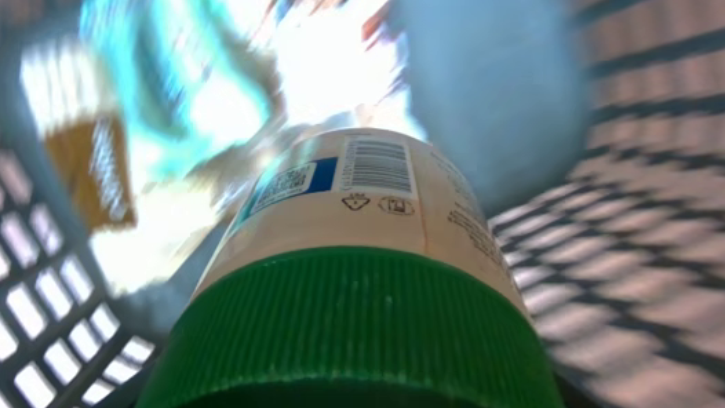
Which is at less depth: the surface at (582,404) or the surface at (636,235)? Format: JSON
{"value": "surface at (582,404)"}

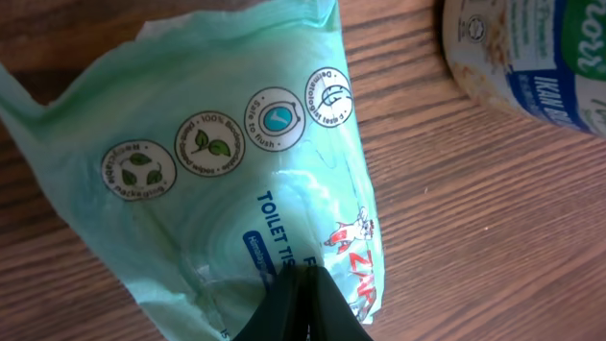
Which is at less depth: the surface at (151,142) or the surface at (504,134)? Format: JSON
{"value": "surface at (151,142)"}

